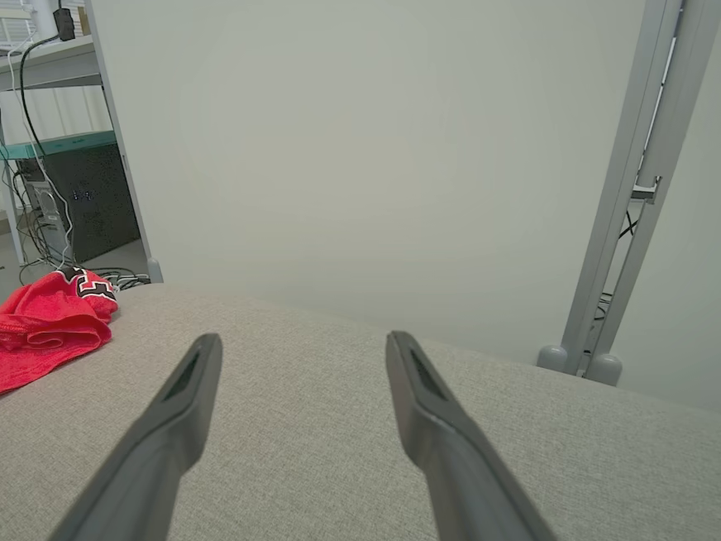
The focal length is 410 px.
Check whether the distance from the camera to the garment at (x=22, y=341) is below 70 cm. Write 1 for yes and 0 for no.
1
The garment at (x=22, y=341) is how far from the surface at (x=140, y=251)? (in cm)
172.2 cm.
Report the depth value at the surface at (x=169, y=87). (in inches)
32.8 in.
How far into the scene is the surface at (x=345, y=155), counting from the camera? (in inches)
28.5 in.
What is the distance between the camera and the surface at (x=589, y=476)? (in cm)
28.4 cm.
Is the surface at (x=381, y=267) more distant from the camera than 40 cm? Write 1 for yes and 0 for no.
1
